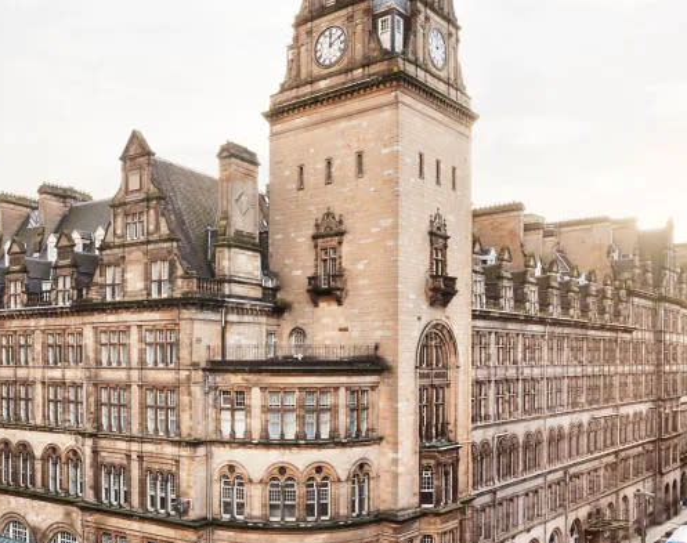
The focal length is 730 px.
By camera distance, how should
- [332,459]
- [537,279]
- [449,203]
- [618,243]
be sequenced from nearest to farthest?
[332,459] < [449,203] < [537,279] < [618,243]

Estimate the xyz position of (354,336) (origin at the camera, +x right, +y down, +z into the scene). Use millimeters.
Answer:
(518, 3287, 36492)

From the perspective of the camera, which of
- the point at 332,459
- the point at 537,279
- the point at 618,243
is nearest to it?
the point at 332,459

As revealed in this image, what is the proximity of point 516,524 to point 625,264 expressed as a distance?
1123 inches

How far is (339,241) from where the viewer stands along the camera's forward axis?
37488 millimetres

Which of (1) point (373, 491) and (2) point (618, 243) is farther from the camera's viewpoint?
(2) point (618, 243)

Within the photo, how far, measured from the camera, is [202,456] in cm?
3334

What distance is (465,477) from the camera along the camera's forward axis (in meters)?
38.9

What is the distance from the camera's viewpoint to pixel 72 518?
38.1m

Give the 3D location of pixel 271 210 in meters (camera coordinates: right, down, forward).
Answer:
(-4.06, -3.37, 40.64)

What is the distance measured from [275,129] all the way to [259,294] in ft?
30.9

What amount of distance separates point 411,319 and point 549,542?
77.2 ft

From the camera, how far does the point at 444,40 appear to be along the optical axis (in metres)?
40.1

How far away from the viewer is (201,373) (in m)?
33.8

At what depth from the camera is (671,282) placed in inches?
2883

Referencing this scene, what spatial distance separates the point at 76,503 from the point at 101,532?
242cm

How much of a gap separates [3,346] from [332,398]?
22.3m

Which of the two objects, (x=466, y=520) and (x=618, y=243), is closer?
(x=466, y=520)

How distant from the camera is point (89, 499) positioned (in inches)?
1450

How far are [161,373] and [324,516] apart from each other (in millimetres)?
10368

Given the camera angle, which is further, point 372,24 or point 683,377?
point 683,377

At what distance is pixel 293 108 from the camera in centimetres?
3947

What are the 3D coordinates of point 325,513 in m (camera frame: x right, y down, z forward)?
(-0.83, 11.18, 32.88)
